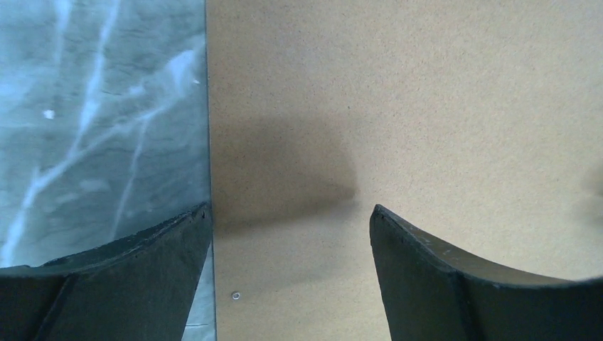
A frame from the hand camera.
[INFO] the spot at pixel (355, 257) distance from viewpoint: 18.9 centimetres.
[INFO] the spot at pixel (563, 214) camera range: 21.6 centimetres.
[INFO] the spot at pixel (281, 254) observed depth: 17.4 centimetres.
[INFO] deeper of the spot at pixel (209, 293) and the spot at pixel (465, 215): The spot at pixel (465, 215).
[INFO] camera range to the spot at pixel (107, 298): 7.1 centimetres.
[INFO] measured depth of the spot at pixel (264, 253): 17.1 centimetres.
